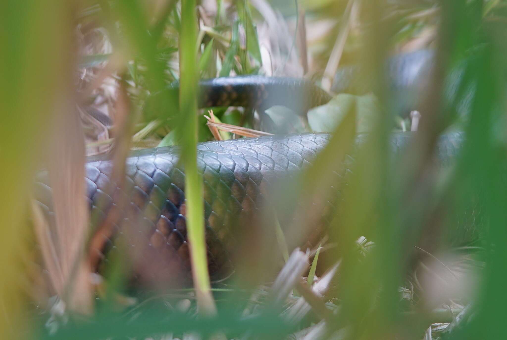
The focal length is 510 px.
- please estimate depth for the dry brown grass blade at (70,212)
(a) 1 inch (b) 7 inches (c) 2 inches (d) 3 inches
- b
